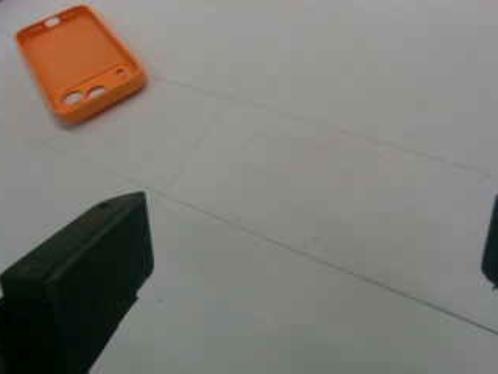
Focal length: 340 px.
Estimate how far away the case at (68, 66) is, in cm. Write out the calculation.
Actual size ≈ 7.7 cm
Opposite edges: (37, 83), (117, 40)
Apparent size = √((117 - 37)² + (83 - 40)²) = 91 px
Depth = focal length · actual size / apparent size = 340 · 7.7 / 91 = 28.8 cm
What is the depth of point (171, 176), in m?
0.231
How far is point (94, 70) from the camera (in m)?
0.294
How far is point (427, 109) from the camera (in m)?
0.242
